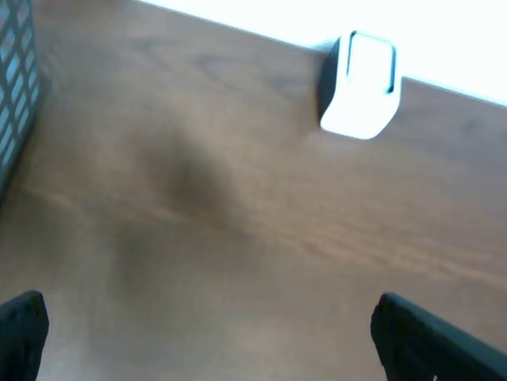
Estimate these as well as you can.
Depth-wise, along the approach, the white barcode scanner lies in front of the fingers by 382 millimetres.
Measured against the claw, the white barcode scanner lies right.
